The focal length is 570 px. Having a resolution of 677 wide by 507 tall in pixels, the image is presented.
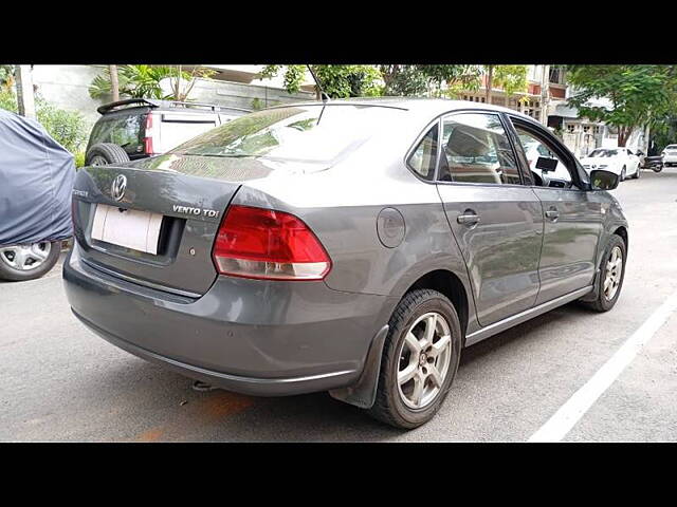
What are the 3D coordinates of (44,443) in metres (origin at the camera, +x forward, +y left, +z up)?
(2.71, 1.39, -0.90)

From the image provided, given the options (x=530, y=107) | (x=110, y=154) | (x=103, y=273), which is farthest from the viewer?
(x=530, y=107)

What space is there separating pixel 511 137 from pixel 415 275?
4.90 ft

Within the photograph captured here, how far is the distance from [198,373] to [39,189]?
4.32 metres

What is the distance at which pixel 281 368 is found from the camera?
7.51 feet

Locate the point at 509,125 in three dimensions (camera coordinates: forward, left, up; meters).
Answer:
(3.67, -1.10, 0.82)

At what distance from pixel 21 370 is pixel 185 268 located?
74.3 inches

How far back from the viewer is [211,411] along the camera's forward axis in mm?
3027

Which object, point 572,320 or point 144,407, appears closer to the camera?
point 144,407

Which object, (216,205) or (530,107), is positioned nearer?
(216,205)

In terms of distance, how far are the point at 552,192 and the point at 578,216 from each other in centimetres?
40

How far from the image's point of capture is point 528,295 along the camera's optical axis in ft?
11.9

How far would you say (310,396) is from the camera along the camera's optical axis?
127 inches

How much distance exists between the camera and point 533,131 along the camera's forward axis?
3998 millimetres

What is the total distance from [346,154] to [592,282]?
2.91 m

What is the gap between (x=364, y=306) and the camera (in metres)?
2.45

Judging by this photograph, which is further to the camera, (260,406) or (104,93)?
(104,93)

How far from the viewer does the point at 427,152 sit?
9.78 ft

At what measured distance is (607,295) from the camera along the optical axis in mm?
4934

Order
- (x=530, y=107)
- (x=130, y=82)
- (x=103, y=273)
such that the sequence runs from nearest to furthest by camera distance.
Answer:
1. (x=103, y=273)
2. (x=130, y=82)
3. (x=530, y=107)

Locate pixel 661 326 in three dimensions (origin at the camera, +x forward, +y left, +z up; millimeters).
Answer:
(4621, -2609, -593)

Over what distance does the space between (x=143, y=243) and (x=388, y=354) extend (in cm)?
122

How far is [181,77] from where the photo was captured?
1452cm
